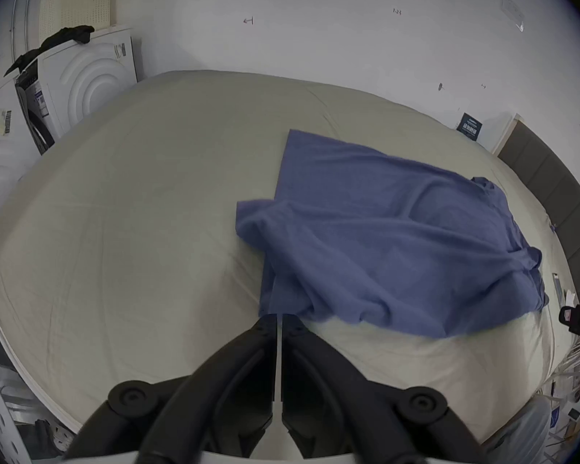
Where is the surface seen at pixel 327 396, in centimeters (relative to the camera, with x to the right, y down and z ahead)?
(1.3, 5.4, 5.3)

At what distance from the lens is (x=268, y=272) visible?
18.9 cm

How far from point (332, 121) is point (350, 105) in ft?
0.682

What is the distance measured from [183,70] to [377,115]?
906mm

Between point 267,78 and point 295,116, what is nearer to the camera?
point 295,116

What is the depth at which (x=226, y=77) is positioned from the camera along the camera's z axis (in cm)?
62.1

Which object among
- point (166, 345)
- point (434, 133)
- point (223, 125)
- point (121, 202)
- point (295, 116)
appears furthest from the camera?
point (434, 133)

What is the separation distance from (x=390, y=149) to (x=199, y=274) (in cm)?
42.9

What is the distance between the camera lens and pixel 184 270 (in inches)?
7.04

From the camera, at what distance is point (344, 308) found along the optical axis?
154mm

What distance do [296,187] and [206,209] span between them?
0.117 m

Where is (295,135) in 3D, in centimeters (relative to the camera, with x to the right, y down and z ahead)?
(1.2, -17.0, 33.9)

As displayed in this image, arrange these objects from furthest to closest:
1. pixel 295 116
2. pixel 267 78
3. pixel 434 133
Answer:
pixel 267 78 > pixel 434 133 > pixel 295 116

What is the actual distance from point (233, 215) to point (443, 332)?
267 mm

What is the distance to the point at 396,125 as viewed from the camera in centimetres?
51.3

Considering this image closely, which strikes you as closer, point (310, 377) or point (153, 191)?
point (310, 377)

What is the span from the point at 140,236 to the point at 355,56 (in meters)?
1.058

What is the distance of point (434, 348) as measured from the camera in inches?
6.30

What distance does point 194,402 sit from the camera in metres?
0.042

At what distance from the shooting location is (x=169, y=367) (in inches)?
4.94

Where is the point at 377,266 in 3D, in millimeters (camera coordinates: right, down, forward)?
(94, 37, 206)

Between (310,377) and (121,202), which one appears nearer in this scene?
(310,377)

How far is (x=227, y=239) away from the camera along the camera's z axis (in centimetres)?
20.7
